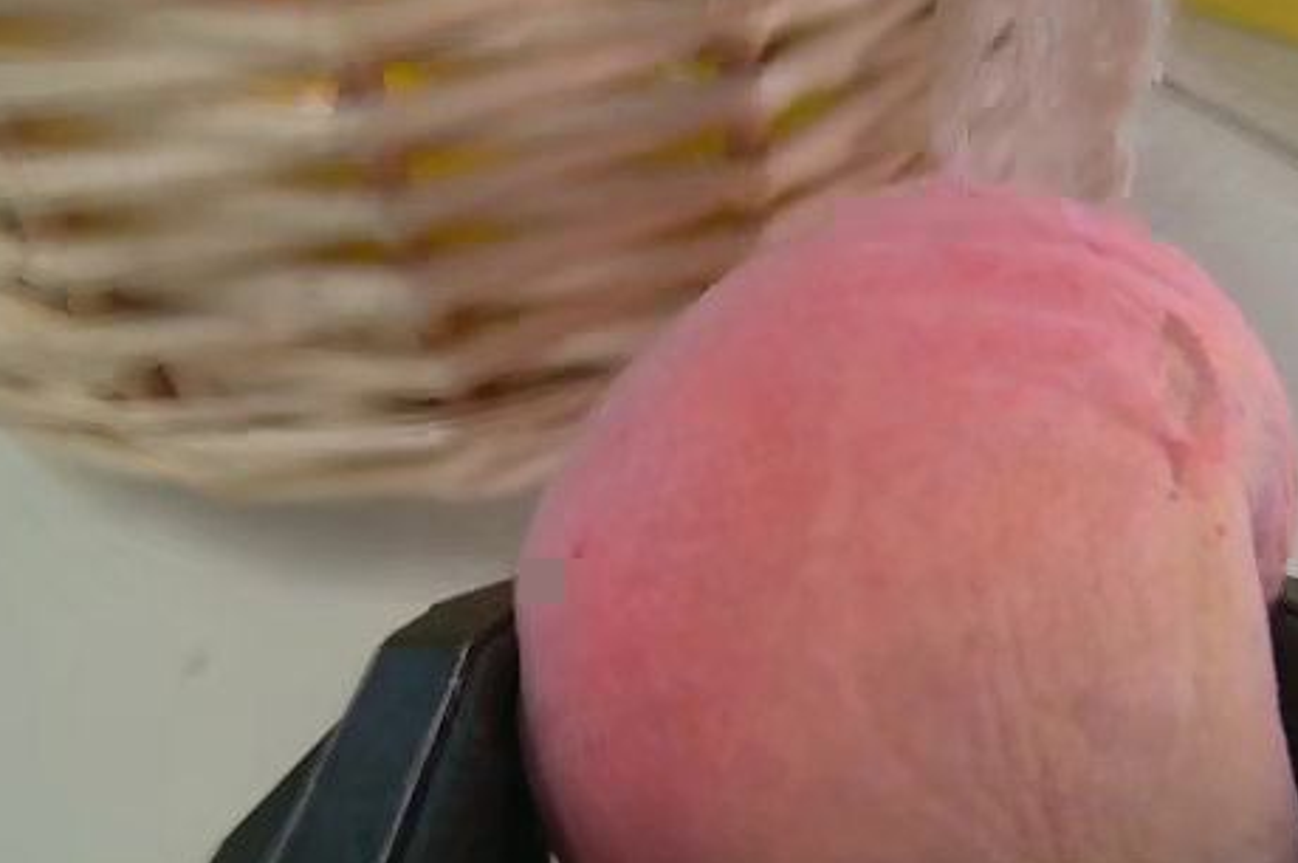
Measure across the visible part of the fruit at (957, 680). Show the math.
Actual size: about 4.7 cm
Endpoints: (525, 692), (1269, 672)
Apparent size = sqrt((1269 - 525)^2 + (692 - 672)^2) = 744 px
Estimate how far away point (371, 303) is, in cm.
11.4
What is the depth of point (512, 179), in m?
0.106
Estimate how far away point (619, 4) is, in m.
0.096
